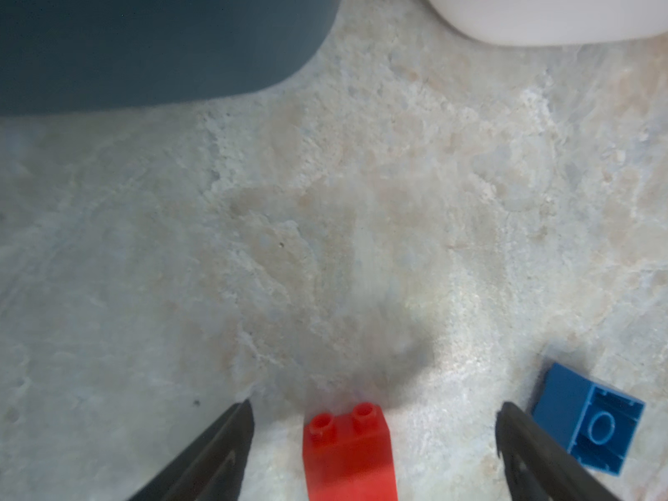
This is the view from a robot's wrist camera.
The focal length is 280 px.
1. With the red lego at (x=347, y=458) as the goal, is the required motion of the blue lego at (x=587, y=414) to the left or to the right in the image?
left
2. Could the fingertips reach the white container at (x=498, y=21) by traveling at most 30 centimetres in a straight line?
yep
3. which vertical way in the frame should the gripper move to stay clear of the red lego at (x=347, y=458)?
up
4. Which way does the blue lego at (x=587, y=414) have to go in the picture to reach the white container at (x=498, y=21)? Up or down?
up
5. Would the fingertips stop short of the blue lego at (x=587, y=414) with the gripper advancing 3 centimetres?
nope
